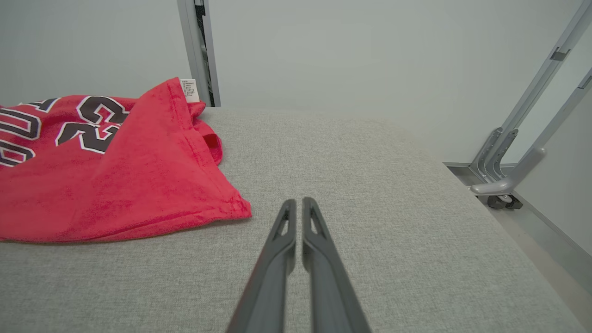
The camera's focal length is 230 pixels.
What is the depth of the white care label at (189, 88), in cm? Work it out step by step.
Real size ≈ 3.2 cm
Endpoints: (187, 79), (192, 102)
Size in the image = √((192 − 187)² + (102 − 79)²) = 24 px
Distance from the camera = focal length × real size / size in the image = 230 × 3.2 / 24 = 30.7 cm
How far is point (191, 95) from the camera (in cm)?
32.1
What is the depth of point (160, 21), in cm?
52.5
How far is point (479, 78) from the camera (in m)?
0.684
